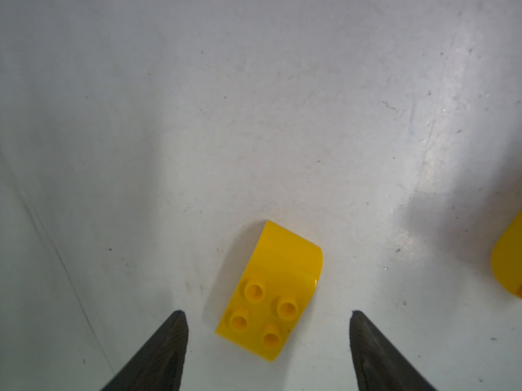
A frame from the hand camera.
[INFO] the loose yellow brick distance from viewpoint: 4 in.
